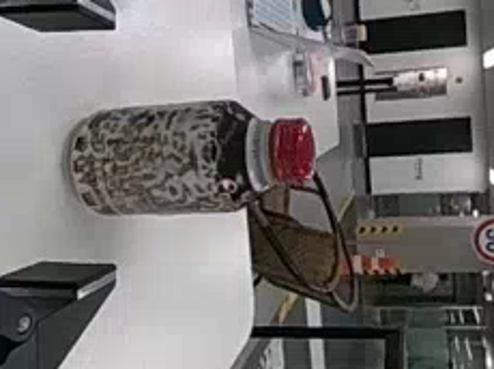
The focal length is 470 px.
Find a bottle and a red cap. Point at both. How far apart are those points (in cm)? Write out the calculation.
Bottle: at (168, 159), depth ≈ 24.7 cm
Red cap: at (293, 153), depth ≈ 25.5 cm
Difference in the image plane ≈ 6.6 cm
Depth difference = 25.5 - 24.7 = 0.8 cm
Distance = sqrt(difference in the image plane^2 + depth difference^2) = sqrt(6.6^2 + 0.8^2) = 6.6 cm
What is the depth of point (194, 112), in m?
0.257
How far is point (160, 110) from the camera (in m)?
0.264
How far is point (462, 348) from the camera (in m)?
7.257
